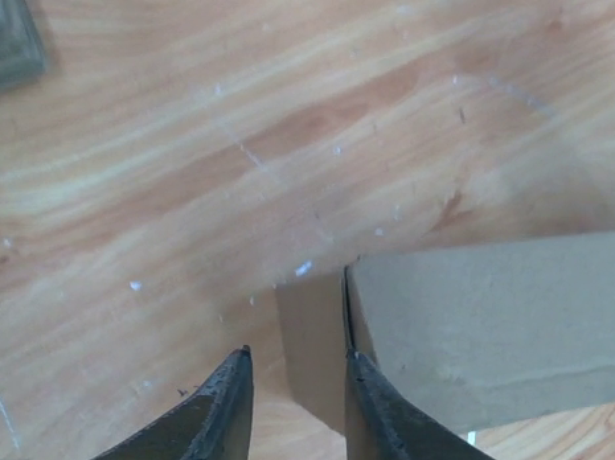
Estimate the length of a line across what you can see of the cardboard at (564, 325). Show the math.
True size ≈ 5.0 cm
Edges: (555, 238), (573, 408)
Size in pixels = √((573 − 555)² + (408 − 238)²) = 171 px
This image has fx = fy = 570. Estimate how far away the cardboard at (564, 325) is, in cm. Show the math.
Distance = focal length × true size ÷ size in pixels = 570 × 5.0 ÷ 171 = 16.7 cm
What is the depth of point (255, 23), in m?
0.246
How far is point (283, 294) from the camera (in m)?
0.239
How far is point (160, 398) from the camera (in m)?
0.232
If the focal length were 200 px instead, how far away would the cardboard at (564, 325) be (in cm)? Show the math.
Distance = focal length × true size ÷ size in pixels = 200 × 5.0 ÷ 171 = 5.8 cm
